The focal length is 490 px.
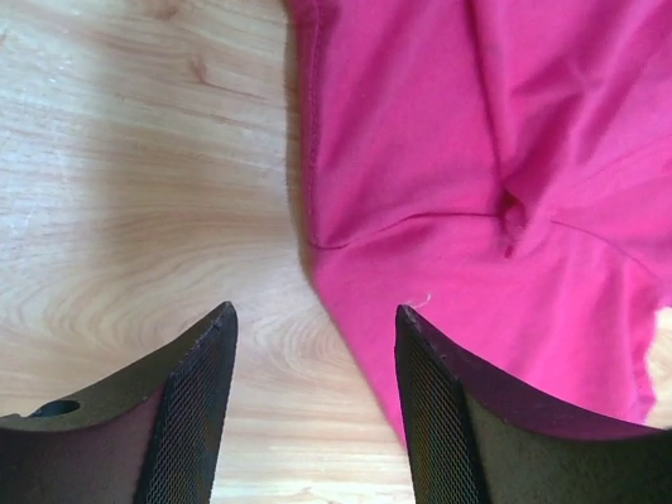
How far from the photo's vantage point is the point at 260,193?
0.177 m

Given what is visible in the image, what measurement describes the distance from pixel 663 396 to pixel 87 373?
0.336 metres

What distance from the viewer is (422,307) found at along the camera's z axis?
219 millimetres

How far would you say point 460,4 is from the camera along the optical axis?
18.0cm

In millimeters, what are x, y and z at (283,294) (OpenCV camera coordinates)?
(-21, 17, 193)

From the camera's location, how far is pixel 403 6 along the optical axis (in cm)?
17.2

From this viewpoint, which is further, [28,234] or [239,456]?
[239,456]

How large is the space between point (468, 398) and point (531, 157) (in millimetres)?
153

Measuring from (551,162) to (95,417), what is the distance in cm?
19.2

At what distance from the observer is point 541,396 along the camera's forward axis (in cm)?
8.5

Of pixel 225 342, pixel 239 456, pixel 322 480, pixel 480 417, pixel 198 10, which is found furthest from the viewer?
pixel 322 480

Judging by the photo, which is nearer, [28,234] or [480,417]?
[480,417]

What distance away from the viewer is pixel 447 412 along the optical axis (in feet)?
0.297

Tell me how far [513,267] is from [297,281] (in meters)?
0.105

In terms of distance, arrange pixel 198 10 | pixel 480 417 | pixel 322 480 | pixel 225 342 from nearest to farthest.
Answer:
pixel 480 417 → pixel 225 342 → pixel 198 10 → pixel 322 480

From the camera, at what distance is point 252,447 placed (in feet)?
0.688

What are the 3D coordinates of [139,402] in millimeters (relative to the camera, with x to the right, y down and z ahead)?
(-31, 23, 76)

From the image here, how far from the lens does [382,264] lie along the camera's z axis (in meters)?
0.203

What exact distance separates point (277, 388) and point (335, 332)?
0.110ft

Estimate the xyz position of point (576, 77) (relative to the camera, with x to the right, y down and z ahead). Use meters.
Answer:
(0.098, -0.071, 0.202)

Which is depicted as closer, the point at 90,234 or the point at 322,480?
the point at 90,234

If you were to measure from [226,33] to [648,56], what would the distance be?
0.178 meters

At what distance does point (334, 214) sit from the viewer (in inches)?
7.38
